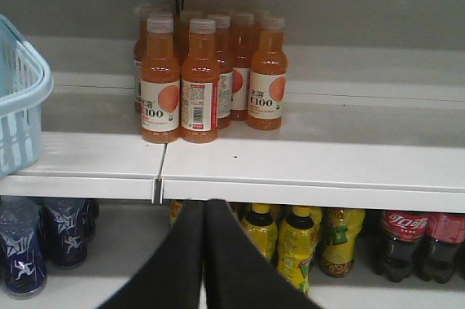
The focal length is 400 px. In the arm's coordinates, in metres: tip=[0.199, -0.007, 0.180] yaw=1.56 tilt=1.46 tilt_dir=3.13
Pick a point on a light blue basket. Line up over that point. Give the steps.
Light blue basket: pixel (32, 100)
Where the gripper would land: below the picture
Offset right in the picture ≈ -0.198 m
Offset up in the picture ≈ 0.374 m
Picture right, in the arm's axes = (cos(yaw), sin(yaw)) = (cos(1.56), sin(1.56)) = (0.011, 1.000)
Picture up, in the arm's axes = (-sin(yaw), cos(yaw)) = (-1.000, 0.011)
Move = offset right × picture right + offset up × picture up = -0.198 × (0.011, 1.000) + 0.374 × (-1.000, 0.011) = (-0.376, -0.194) m
Target = tip + move = (0.199, -0.007) + (-0.376, -0.194) = (-0.177, -0.201) m
Length of the move = √((-0.376)² + (-0.194)²) = 0.423 m
Lined up to begin with (within 0.02 m)? 0.423 ≥ 0.02, so no
